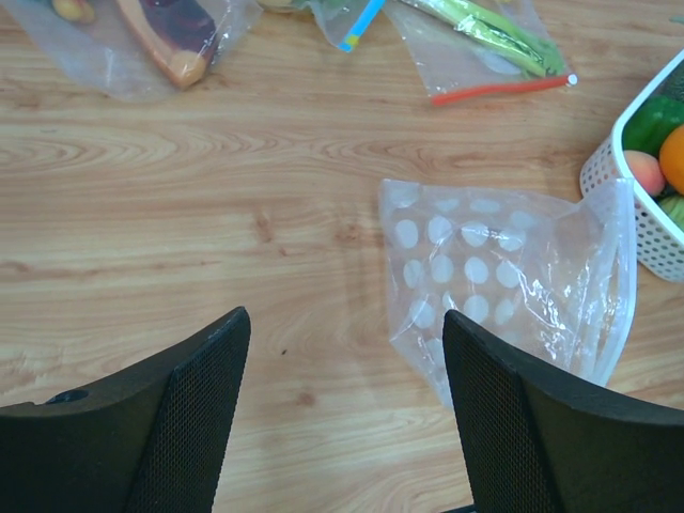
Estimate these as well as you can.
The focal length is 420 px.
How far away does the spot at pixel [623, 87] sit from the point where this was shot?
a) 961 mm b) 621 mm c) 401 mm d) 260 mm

b

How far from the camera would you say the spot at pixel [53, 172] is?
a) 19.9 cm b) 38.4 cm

b

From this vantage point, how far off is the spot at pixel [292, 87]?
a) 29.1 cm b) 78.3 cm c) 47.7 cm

c

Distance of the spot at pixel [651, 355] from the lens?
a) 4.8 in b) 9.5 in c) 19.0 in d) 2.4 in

c

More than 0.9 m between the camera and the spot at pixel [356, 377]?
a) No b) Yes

a

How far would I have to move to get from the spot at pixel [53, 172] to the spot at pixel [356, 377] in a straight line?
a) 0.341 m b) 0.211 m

a

